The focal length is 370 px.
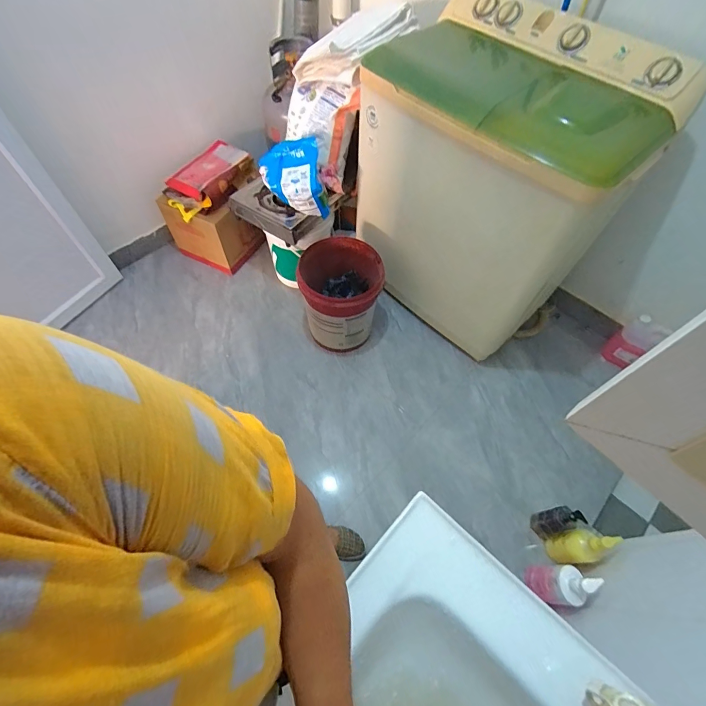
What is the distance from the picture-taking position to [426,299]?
150.0 cm

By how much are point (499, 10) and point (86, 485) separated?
1.543 m

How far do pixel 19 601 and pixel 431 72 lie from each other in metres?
1.526

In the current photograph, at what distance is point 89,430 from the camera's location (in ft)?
0.457

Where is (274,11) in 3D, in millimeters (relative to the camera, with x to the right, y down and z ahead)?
(-292, -1263, 1377)

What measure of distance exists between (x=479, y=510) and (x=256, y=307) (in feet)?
4.014

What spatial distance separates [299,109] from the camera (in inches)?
52.50

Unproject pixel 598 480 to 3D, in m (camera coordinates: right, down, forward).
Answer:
(0.890, 0.463, 1.347)

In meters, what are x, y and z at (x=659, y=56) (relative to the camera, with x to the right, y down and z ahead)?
(0.758, -0.734, 0.921)

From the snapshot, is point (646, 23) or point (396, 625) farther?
point (646, 23)

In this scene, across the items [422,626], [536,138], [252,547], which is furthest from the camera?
[536,138]

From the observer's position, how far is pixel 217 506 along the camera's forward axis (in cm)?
20.1

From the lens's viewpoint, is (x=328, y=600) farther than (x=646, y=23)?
No

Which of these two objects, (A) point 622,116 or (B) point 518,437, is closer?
(A) point 622,116

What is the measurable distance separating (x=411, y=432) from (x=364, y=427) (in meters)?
0.174

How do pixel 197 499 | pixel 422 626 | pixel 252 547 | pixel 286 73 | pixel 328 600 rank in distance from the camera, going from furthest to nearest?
pixel 286 73 > pixel 422 626 > pixel 328 600 > pixel 252 547 > pixel 197 499

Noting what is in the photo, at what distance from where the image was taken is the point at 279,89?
5.311 ft

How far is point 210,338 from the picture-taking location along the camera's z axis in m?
1.515

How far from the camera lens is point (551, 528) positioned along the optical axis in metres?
1.099

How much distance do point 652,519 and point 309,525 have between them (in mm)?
1465

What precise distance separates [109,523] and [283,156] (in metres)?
1.295

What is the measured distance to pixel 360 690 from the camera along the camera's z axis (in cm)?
48.4

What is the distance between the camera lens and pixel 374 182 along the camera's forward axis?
1377mm
